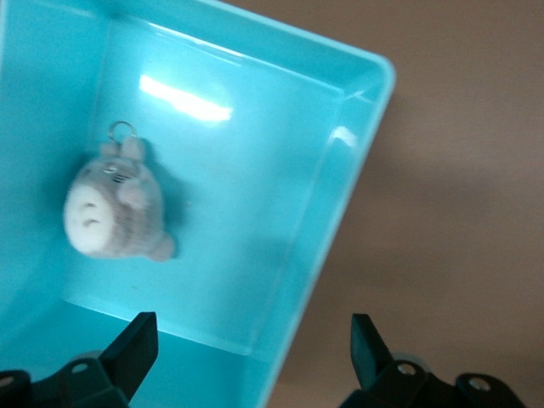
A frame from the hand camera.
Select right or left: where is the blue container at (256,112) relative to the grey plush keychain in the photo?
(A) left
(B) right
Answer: (B)
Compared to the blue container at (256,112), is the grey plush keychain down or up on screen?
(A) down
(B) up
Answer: (A)
